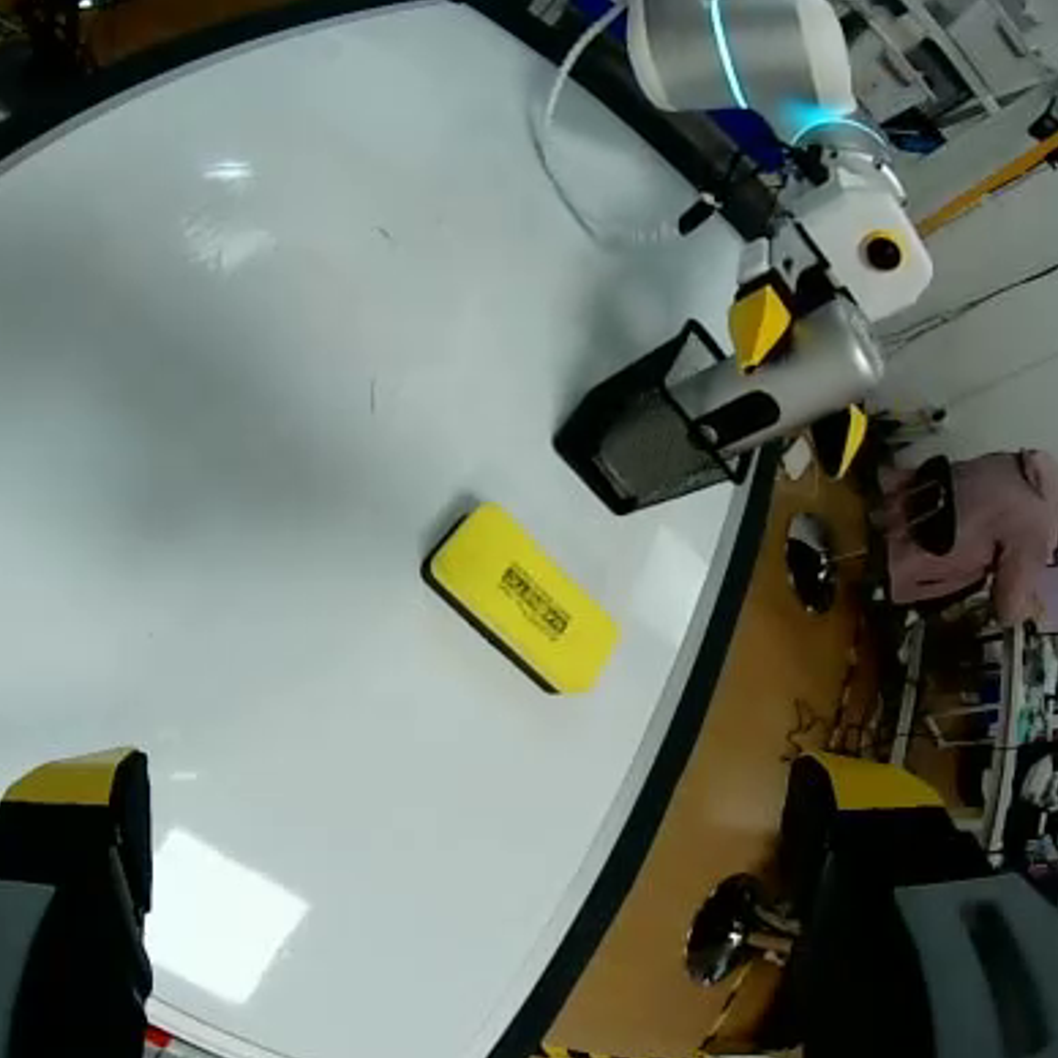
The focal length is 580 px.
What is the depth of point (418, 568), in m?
0.298
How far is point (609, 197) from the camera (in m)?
0.485
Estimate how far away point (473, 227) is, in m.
0.386
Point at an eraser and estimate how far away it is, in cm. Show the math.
Location: (519, 595)
Endpoints: (489, 642), (559, 569)
Apparent size = √((559 - 489)² + (642 - 569)²) = 101 px
Physical size ≈ 5.5 cm
Depth = focal length · physical size / apparent size = 580 · 5.5 / 101 = 31.6 cm
